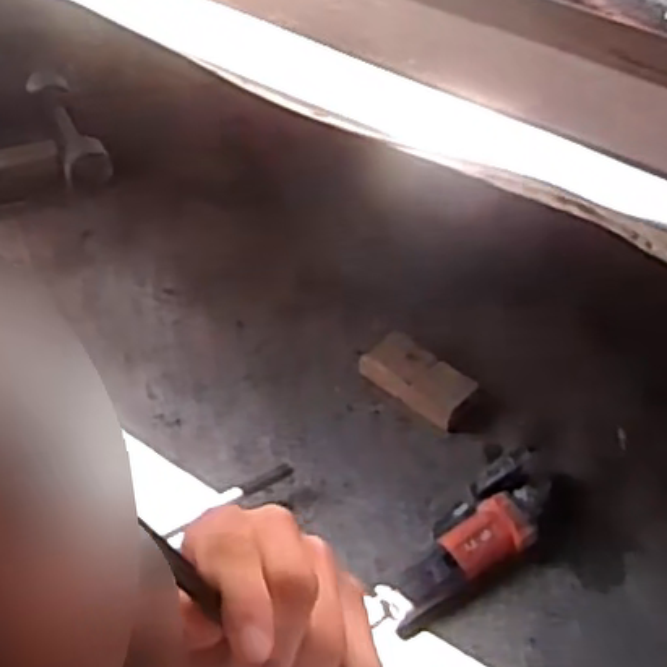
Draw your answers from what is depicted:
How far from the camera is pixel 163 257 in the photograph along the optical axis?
1571mm

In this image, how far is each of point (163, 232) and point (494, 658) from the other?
87.0cm

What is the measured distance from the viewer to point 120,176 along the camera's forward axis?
5.494 feet

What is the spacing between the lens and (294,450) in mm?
1296

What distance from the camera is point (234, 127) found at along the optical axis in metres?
1.750

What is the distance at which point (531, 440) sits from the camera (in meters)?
1.348

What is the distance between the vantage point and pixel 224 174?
66.57 inches

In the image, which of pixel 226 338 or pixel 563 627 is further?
pixel 226 338

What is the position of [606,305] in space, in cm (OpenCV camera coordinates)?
(34.9, -3.2, 129.4)

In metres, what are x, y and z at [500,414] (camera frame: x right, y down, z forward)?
(0.227, 0.112, 1.345)

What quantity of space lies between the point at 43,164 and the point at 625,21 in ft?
3.868

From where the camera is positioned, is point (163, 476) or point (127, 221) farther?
point (127, 221)

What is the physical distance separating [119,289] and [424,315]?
0.474m

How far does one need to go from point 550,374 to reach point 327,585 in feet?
3.346

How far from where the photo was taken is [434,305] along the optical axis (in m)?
1.410

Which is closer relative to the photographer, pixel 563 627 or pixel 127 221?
pixel 563 627

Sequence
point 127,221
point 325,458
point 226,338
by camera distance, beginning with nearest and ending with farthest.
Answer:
point 325,458
point 226,338
point 127,221

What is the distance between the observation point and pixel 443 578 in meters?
1.107

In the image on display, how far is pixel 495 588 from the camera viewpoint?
1.176 meters

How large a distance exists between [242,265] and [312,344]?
21.2 centimetres

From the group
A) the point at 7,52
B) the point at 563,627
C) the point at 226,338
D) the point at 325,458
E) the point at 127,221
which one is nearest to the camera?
the point at 563,627

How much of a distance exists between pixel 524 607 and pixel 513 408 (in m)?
0.318

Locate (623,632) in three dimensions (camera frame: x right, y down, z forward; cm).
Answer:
(33.4, 34.4, 111.5)
